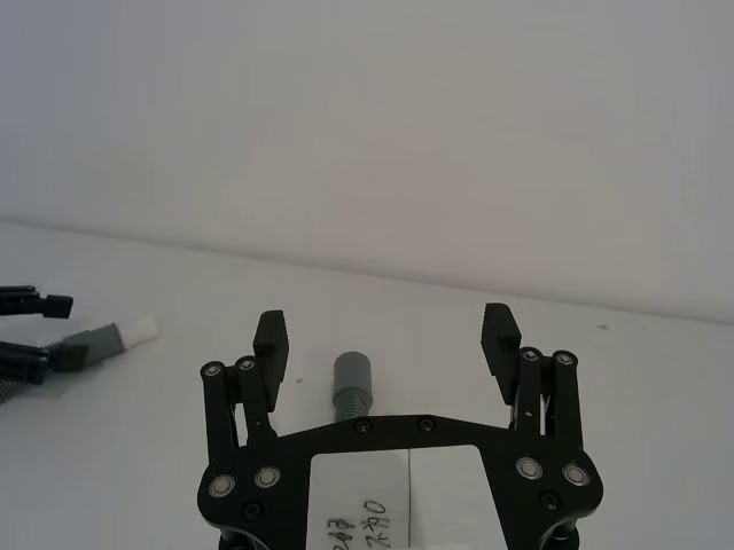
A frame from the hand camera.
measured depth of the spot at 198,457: 29.7 cm
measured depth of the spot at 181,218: 51.5 cm
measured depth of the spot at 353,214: 45.5 cm
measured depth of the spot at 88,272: 46.9 cm
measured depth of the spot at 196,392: 34.1 cm
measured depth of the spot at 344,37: 36.8 cm
